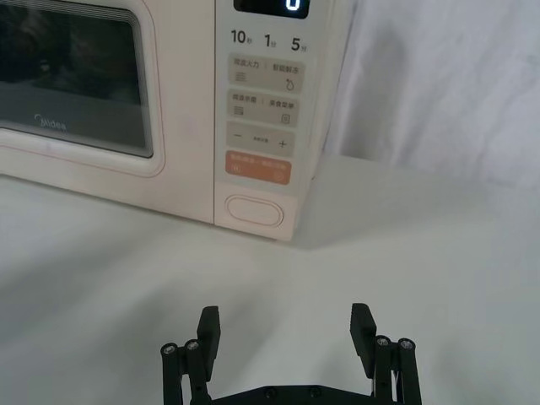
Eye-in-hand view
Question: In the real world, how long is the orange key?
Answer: 5.9 cm

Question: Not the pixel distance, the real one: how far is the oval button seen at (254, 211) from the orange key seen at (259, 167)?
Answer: 4.8 cm

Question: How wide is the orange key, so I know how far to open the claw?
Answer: 2.2 cm

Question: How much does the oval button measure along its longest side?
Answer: 5.8 cm

